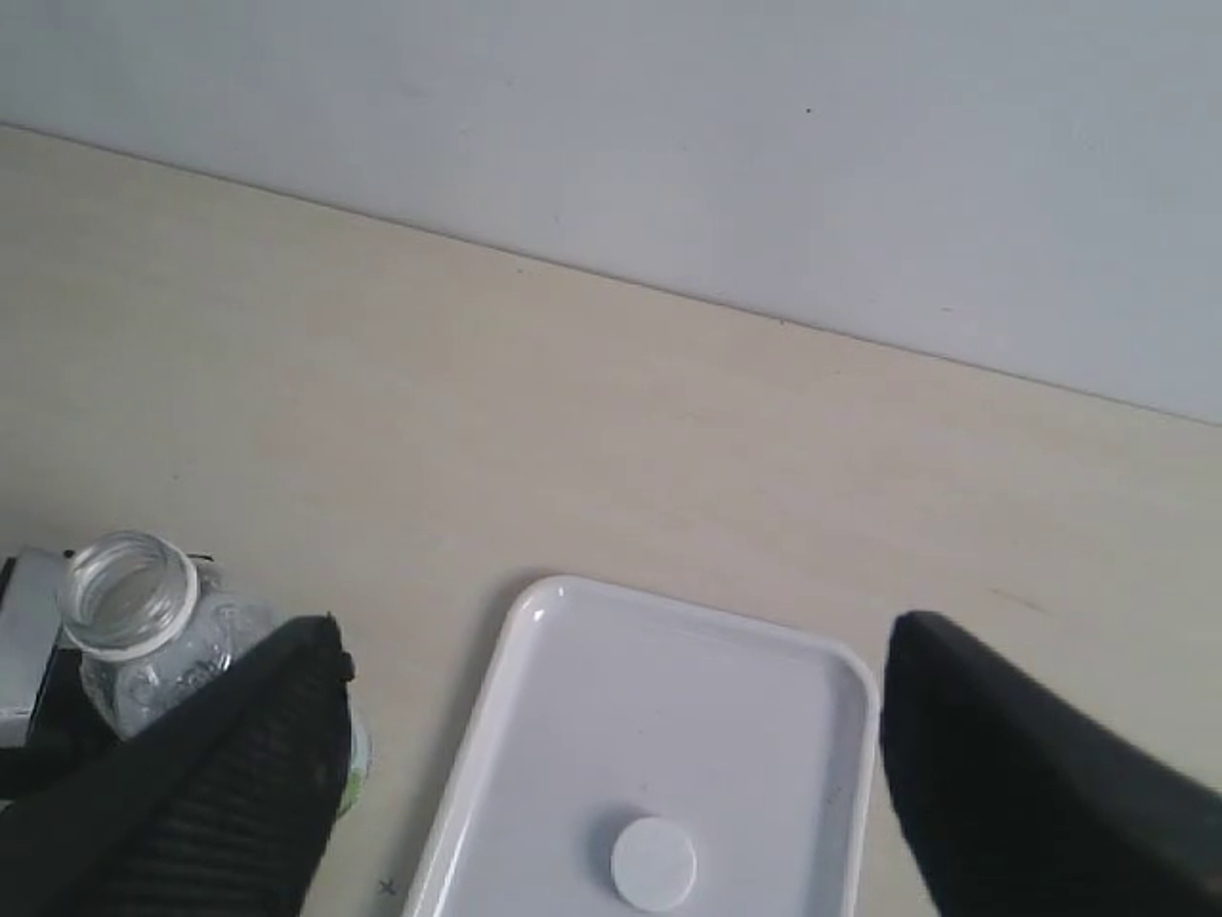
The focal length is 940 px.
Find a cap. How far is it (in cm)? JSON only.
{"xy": [653, 866], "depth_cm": 43.9}
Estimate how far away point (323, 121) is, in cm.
63.2
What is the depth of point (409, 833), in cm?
46.9
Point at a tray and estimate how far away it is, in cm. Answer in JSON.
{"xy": [726, 698], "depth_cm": 48.7}
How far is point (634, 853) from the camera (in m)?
0.442
